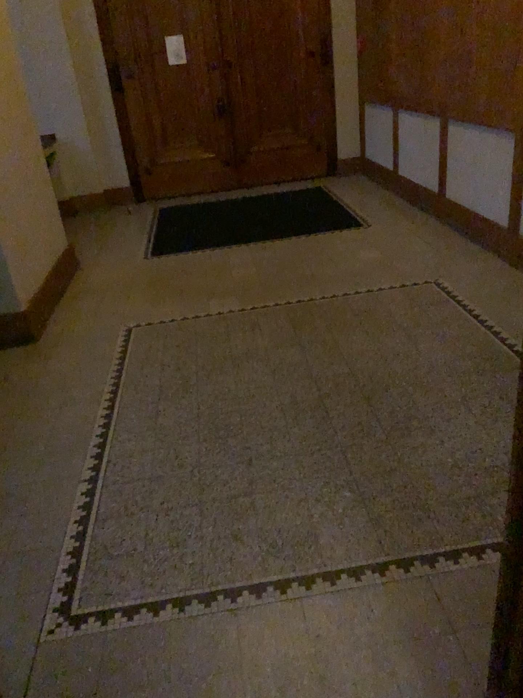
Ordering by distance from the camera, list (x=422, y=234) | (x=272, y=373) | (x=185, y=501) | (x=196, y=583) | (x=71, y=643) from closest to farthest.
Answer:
(x=71, y=643), (x=196, y=583), (x=185, y=501), (x=272, y=373), (x=422, y=234)

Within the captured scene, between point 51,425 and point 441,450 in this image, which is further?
point 51,425

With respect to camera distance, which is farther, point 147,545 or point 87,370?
point 87,370

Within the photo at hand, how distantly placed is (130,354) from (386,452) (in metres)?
1.73

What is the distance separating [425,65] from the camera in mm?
4965

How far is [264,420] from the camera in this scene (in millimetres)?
2691

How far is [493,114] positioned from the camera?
4.01 m

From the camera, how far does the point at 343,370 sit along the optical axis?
3010mm

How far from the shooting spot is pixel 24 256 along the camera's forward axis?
3883 mm

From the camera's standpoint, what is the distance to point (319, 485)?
224 centimetres

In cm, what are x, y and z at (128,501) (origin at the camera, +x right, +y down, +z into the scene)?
(-52, 63, 228)

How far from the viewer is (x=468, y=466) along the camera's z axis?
2232mm

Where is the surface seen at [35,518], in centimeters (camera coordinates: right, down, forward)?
(-87, 68, 224)

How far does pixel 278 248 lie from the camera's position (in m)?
4.99

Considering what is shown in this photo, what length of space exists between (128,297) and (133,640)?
2.97 metres

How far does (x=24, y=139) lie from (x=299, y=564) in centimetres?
350

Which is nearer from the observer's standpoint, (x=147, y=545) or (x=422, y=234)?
(x=147, y=545)

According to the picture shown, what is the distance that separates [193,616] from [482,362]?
1918 mm

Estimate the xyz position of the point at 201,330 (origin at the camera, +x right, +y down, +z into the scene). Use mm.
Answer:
(-370, -72, 3672)

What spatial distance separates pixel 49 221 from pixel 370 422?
2938mm

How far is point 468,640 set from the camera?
1.59 m

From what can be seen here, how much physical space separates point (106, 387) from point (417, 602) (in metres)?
1.99

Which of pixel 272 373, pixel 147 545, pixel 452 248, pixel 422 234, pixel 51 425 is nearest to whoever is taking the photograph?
pixel 147 545
